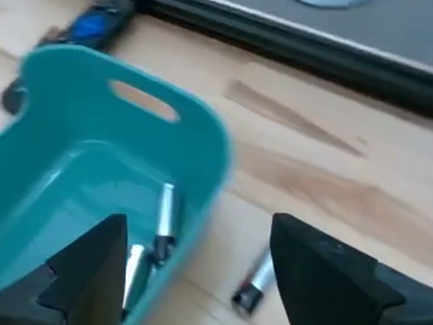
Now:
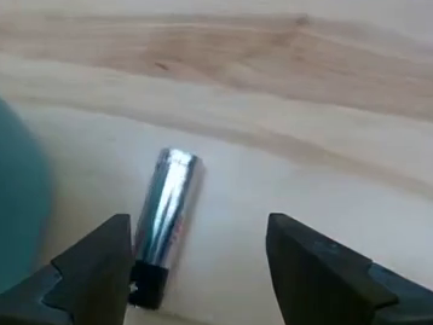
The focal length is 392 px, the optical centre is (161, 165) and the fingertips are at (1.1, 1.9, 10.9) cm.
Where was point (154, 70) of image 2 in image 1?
[280, 186]
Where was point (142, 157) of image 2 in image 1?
[261, 231]
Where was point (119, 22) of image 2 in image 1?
[266, 153]
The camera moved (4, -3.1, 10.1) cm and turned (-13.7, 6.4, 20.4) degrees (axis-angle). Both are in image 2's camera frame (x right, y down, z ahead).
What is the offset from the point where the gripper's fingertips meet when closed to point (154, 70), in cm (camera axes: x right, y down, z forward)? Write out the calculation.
Match in image 1: (280, 186)
Lens distortion: small
With the camera's turn undone = (280, 186) rotated by (13.7, -6.4, -20.4) degrees = (220, 58)
Disparity in x = 220 - 154 = 66 px
Pixels from centre = 220 - 161 = 59 px
Depth = (focal length * move right - pixels from centre * move ahead) / disparity = (392 * 4 - 59 * 10.1) / 66 = (1568 - 595.9) / 66 = 972.1 / 66 = 14.7 cm
Right of the camera = (x - centre x) * depth / focal length = (154 - 161) * 14.7 / 392 = -0.3 cm
Down from the camera = (y - centre y) * depth / focal length = (70 - 165) * 14.7 / 392 = -3.6 cm
From the fingertips = (right, down, depth) - fingertips = (-0.3, -3.6, 14.7) - (1.1, 1.9, 10.9) = (-1.4, -5.5, 3.8) cm
If I closed now, would that point be between the fingertips? no
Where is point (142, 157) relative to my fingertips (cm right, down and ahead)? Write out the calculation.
Match in image 1: (261, 231)
Lens distortion: small
With the camera's turn undone = (261, 231) rotated by (13.7, -6.4, -20.4) degrees = (216, 108)
Disparity in x = 216 - 142 = 74 px
Pixels from centre = 216 - 161 = 55 px
Depth = (focal length * move right - pixels from centre * move ahead) / disparity = (392 * 4 - 55 * 10.1) / 74 = (1568 - 555.5) / 74 = 1012.5 / 74 = 13.7 cm
Right of the camera = (x - centre x) * depth / focal length = (142 - 161) * 13.7 / 392 = -0.7 cm
Down from the camera = (y - centre y) * depth / focal length = (157 - 165) * 13.7 / 392 = -0.3 cm
From the fingertips = (right, down, depth) - fingertips = (-0.7, -0.3, 13.7) - (1.1, 1.9, 10.9) = (-1.8, -2.2, 2.8) cm
If I closed now, would that point be between the fingertips? no
